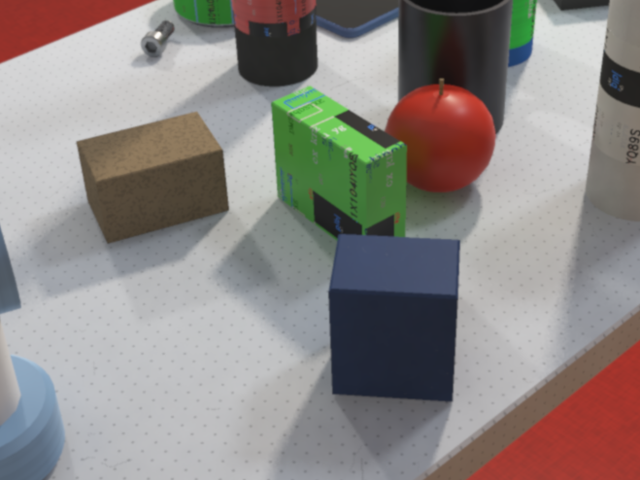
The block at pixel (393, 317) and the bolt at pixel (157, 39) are 40.0 cm apart.
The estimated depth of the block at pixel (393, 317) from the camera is 54.9 cm.
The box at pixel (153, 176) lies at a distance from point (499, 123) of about 24.2 cm.
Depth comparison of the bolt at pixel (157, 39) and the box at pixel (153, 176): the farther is the bolt.
